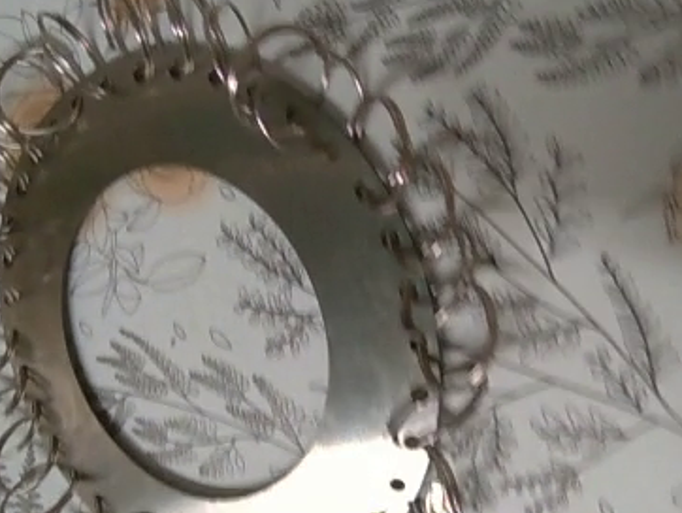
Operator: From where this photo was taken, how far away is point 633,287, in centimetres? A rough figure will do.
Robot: About 13 centimetres.
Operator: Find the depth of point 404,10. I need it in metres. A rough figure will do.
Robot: About 0.15 metres.
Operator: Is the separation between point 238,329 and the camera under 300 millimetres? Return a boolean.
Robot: True
